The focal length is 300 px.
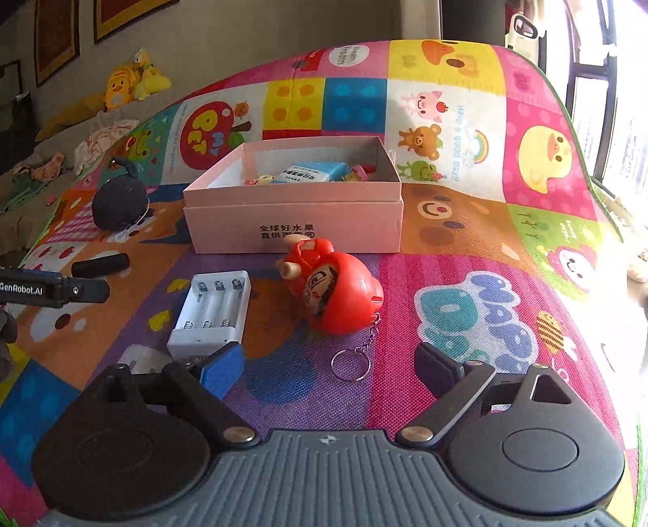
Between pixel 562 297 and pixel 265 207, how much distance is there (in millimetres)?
325

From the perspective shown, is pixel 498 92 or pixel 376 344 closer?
pixel 376 344

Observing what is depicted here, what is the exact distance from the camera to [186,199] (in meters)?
0.26

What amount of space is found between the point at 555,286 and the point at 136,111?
5.314 feet

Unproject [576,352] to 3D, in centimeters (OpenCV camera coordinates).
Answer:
(19.6, 6.3, 17.2)

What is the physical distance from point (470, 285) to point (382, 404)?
129 mm

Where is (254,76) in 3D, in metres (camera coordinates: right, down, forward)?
(-0.136, -0.362, 0.460)

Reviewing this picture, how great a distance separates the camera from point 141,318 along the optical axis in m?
0.22

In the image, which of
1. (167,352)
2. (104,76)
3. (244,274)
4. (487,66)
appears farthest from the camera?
(104,76)

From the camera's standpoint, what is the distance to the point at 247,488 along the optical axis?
0.135ft

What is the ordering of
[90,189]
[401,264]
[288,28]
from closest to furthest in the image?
1. [401,264]
2. [90,189]
3. [288,28]

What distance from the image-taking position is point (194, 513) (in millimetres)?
33

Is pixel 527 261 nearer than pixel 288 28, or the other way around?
pixel 527 261

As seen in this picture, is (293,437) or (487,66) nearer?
(293,437)

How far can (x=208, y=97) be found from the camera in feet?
1.55

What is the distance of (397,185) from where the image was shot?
0.24 m

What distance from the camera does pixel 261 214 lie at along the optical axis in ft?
0.85

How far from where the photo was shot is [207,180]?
30.2 centimetres

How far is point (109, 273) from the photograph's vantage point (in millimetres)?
272

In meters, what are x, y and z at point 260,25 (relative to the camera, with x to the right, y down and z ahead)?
(-0.303, -1.110, 0.987)

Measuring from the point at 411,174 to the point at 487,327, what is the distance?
0.32m

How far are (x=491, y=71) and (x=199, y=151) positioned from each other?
53.7 cm

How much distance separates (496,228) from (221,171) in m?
0.35
